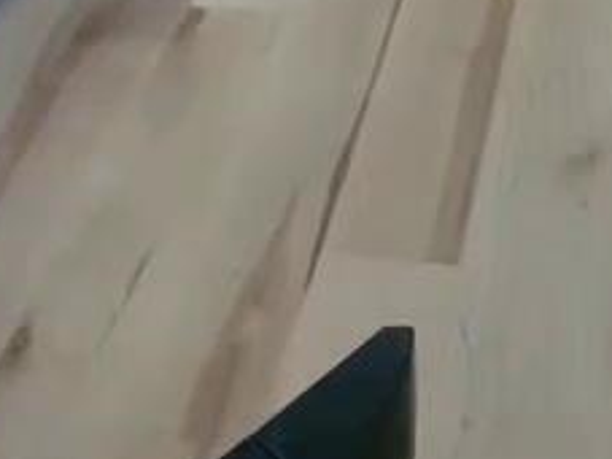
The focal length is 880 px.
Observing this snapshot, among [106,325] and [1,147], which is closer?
[106,325]

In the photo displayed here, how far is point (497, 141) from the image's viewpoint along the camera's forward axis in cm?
28.6

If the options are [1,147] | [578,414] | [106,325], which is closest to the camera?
[578,414]

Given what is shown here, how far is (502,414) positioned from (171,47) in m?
0.204

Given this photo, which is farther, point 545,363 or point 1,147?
point 1,147

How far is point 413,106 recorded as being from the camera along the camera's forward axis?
30.5 centimetres

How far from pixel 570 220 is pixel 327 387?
7.41 inches

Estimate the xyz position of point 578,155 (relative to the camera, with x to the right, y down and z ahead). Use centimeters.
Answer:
(8.9, -2.4, 27.4)

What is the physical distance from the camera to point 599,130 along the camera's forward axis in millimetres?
279

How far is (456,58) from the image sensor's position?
1.033 feet

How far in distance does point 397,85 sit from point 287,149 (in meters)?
0.047

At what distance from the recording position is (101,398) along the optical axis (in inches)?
10.23

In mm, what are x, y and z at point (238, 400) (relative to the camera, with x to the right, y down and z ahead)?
(-17, 47, 249)

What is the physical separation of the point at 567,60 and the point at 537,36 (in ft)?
0.056

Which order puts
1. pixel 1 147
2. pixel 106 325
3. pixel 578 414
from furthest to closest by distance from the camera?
1. pixel 1 147
2. pixel 106 325
3. pixel 578 414

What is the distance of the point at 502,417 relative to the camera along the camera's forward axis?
8.91 inches

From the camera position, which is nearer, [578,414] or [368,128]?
[578,414]

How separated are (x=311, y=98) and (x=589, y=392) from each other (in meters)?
0.150

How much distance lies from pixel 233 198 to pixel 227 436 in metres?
0.085

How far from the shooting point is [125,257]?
291 millimetres

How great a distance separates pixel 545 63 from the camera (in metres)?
0.304

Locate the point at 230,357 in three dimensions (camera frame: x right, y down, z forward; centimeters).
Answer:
(-2.0, 3.7, 25.8)

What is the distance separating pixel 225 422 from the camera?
24.5cm
